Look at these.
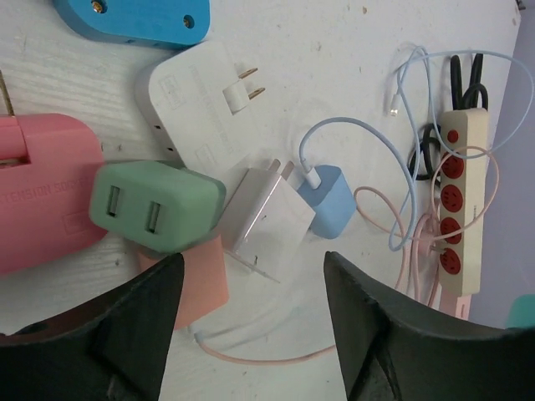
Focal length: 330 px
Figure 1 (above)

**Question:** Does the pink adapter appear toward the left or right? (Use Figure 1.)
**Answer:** left

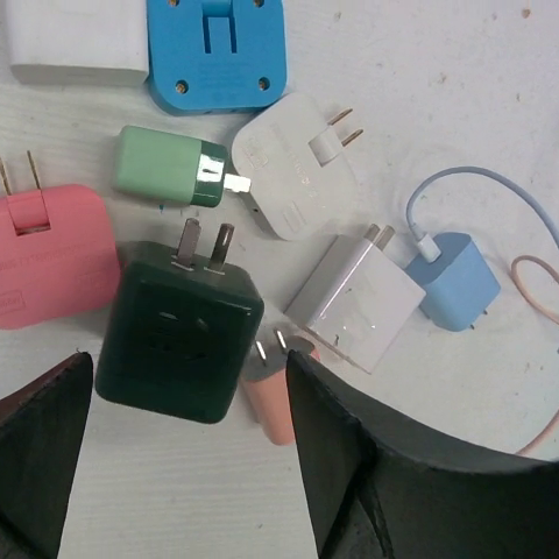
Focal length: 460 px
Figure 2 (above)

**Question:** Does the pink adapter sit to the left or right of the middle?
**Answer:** left

